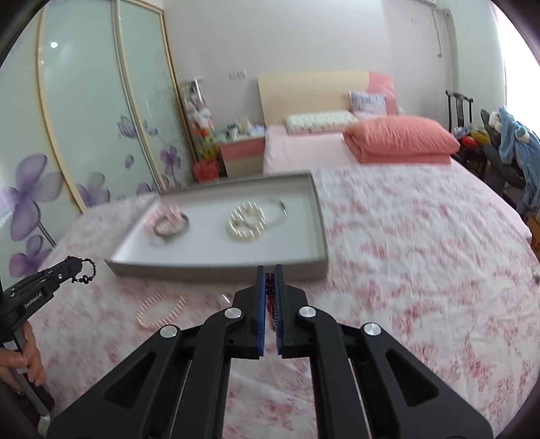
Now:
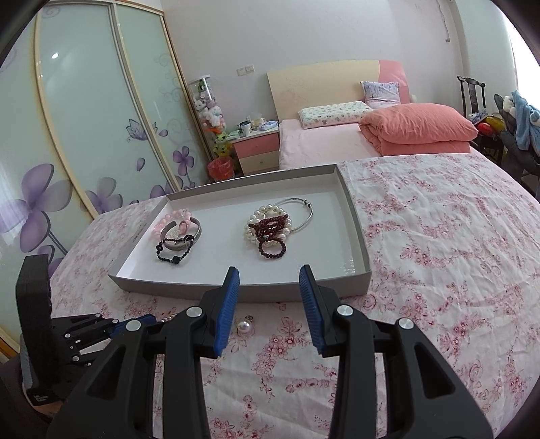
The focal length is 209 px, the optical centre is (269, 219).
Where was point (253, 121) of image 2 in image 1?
[240, 125]
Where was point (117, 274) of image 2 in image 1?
[112, 259]
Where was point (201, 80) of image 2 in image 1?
[193, 82]
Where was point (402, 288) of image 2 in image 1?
[359, 275]
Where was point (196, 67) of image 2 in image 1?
[189, 67]
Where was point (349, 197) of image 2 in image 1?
[318, 199]
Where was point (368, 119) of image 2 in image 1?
[351, 129]
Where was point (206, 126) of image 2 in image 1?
[195, 128]
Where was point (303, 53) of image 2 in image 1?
[294, 61]
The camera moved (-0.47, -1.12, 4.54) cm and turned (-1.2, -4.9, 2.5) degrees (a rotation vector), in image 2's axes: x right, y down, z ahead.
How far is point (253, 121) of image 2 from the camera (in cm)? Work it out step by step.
In image 1: (240, 125)
Lens distortion: too large to triangulate
Depth ≈ 197.8 cm
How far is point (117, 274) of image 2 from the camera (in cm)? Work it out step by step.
In image 1: (112, 259)
Lens distortion: too large to triangulate
Depth ≈ 24.3 cm
